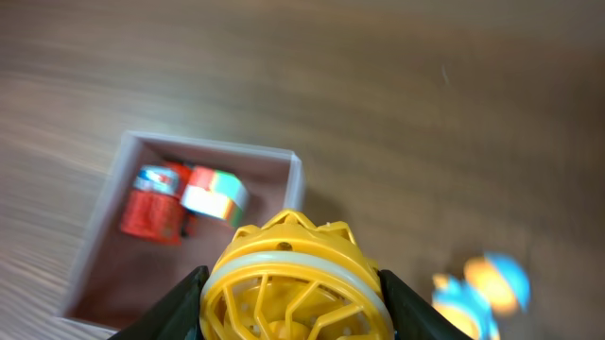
Loading items starting from the right side of the image, is the cube at (215, 195) loaded after or before the blue-and-orange toy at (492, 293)?
[A] after
[B] before
Answer: [A]
Which side edge of the image does the cube at (215, 195) manage to be nearer to than the blue-and-orange toy, left or right?
[A] left
[B] right
Answer: [A]
If the screen darkens row by row starting at the bottom, which of the cube at (215, 195) or the blue-and-orange toy goes dark first?
[A] the blue-and-orange toy
[B] the cube
Answer: [A]
Printing this photo line by line beginning at the top, would the blue-and-orange toy start printing earlier than the cube at (215, 195)?
[A] yes
[B] no
Answer: [B]
